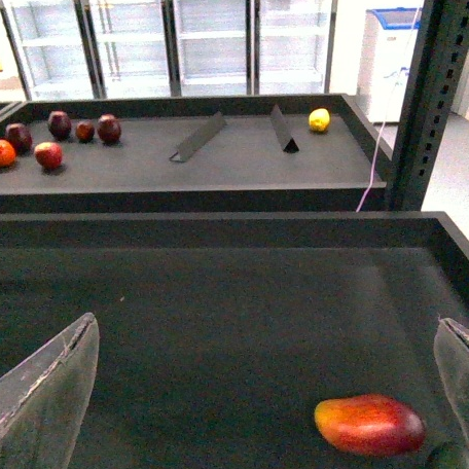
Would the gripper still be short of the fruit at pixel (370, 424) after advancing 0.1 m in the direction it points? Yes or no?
Yes.
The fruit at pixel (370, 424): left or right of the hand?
To bring the tool in line with the fruit at pixel (370, 424), nudge it right.
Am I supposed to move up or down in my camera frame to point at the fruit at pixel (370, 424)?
For the jaws to point directly at the fruit at pixel (370, 424), the camera frame direction is down.
